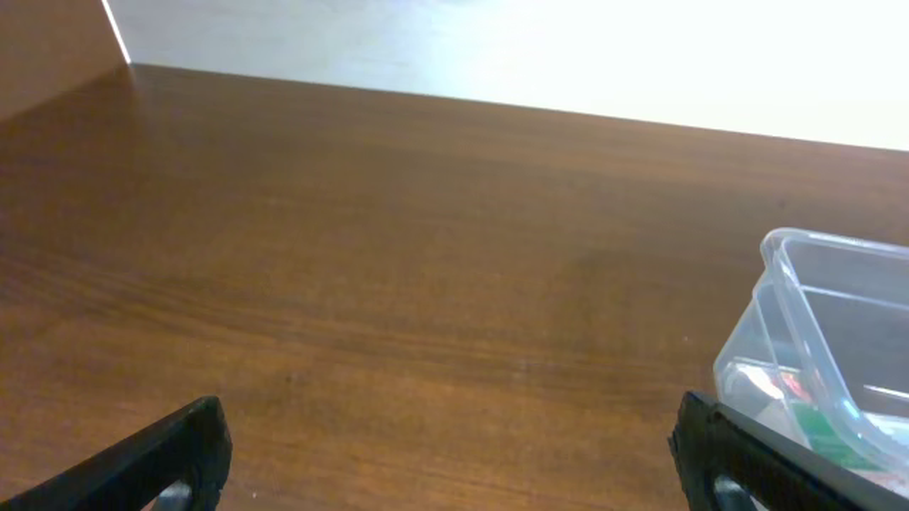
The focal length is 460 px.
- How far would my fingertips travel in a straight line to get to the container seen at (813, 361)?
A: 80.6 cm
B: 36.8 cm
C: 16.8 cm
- C
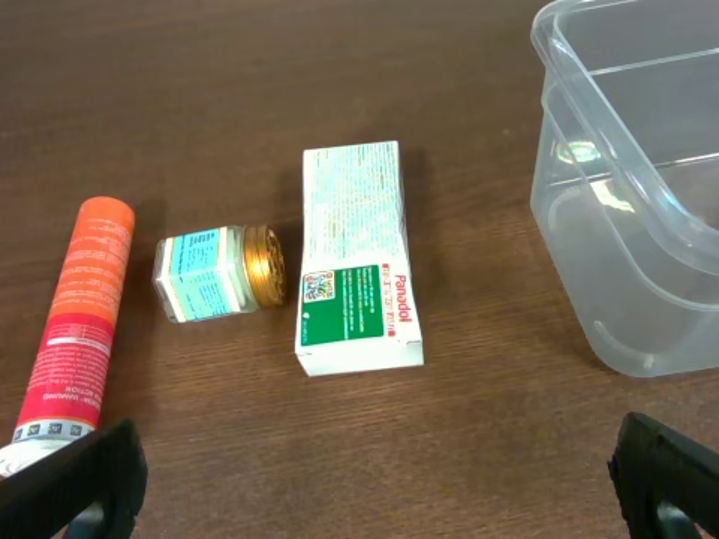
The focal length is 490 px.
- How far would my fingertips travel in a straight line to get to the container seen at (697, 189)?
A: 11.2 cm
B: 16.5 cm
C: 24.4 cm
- C
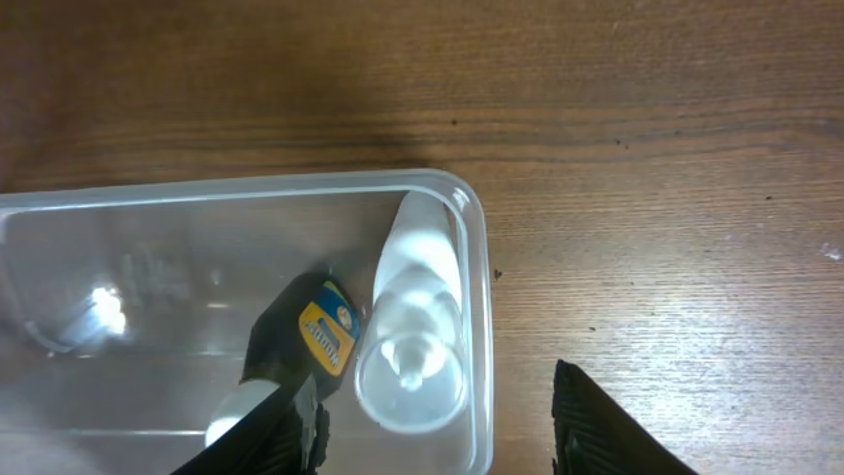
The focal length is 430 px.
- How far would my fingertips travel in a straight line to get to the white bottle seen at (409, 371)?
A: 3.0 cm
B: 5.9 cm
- A
